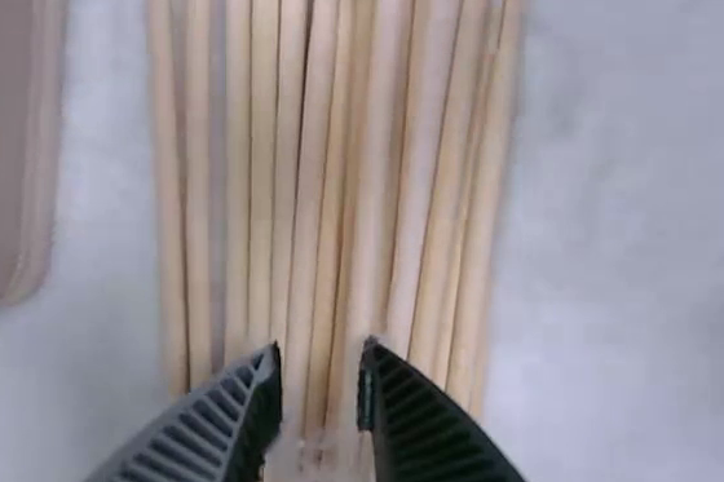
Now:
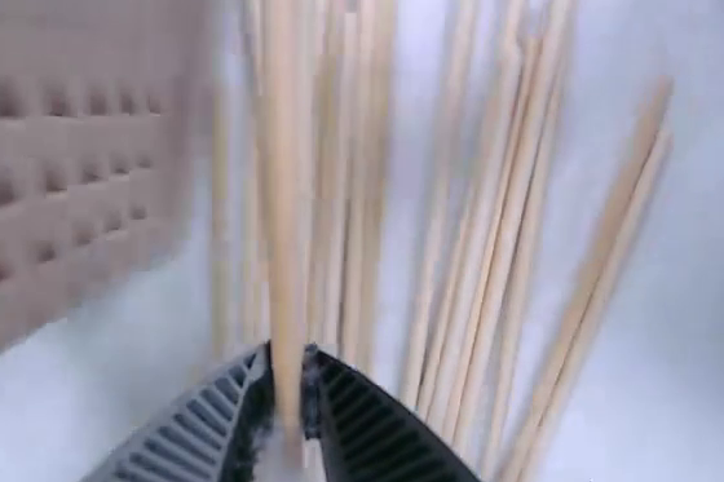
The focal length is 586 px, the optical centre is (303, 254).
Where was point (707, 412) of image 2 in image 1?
out of view
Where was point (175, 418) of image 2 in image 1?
on the gripper
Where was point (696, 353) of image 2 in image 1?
out of view
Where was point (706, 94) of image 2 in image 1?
out of view
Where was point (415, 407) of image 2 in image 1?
hidden
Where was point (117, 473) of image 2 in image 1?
on the gripper
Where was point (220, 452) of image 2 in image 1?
on the gripper
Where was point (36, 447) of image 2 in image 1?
out of view
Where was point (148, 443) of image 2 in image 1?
on the gripper
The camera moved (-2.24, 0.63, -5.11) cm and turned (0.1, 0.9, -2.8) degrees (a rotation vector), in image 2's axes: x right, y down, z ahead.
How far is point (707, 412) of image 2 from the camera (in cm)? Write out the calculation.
In image 1: out of view, so can't triangulate
Depth ≈ 19.5 cm
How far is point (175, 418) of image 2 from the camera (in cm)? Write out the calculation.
In image 1: it moves with the camera, so can't triangulate
Depth ≈ 10.5 cm
